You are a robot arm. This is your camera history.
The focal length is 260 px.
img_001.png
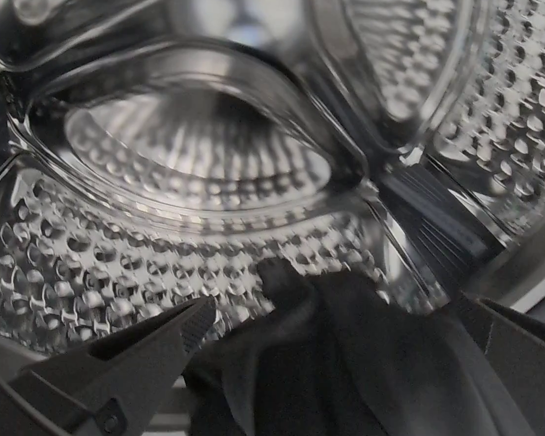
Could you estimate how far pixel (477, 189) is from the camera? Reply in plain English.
The depth is 7.9 in.
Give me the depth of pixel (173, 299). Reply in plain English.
9.6 in from the camera.
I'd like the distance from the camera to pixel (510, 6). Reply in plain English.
Roughly 4.5 in from the viewpoint.
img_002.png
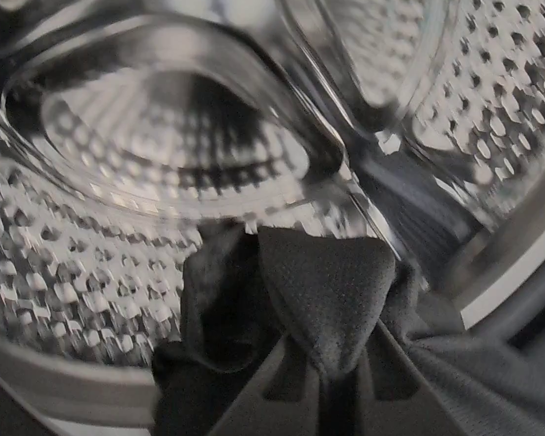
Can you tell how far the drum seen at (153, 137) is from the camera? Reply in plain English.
The drum seen at (153, 137) sits about 9.8 in away.
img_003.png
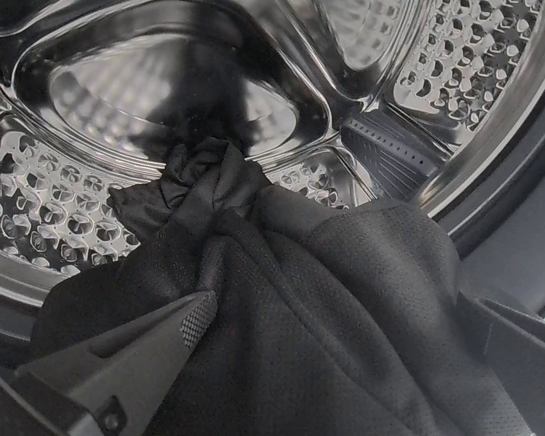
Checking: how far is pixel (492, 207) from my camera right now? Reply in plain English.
I'd say 3.9 in.
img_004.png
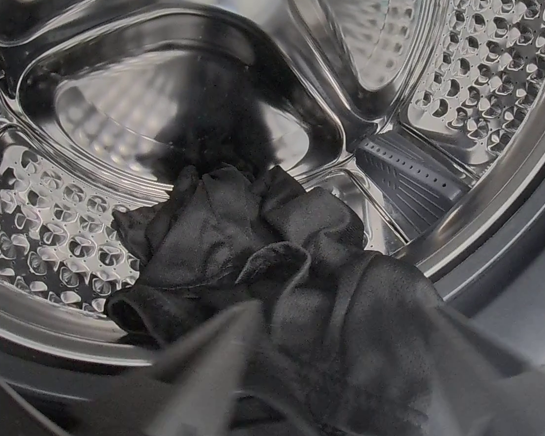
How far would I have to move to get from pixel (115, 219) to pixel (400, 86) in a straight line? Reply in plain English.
Around 14.1 in.
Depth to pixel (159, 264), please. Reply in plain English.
Maybe 7.2 in.
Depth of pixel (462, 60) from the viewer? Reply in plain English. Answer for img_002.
Estimated at 7.0 in.
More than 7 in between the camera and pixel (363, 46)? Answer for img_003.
Yep
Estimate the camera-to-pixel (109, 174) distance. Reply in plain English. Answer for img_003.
Estimated at 10.6 in.
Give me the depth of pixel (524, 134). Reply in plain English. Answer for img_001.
The camera is 5.7 in from pixel (524, 134).
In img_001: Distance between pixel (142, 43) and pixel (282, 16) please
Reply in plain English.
They're about 4.2 in apart.
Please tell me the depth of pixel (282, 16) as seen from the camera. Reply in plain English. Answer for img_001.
Roughly 6.0 in from the viewpoint.
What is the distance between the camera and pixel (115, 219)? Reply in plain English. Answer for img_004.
Maybe 9.6 in.
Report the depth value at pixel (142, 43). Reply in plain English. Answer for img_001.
Its depth is about 6.1 in.
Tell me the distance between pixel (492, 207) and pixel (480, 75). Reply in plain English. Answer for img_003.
It comes to 6.5 in.
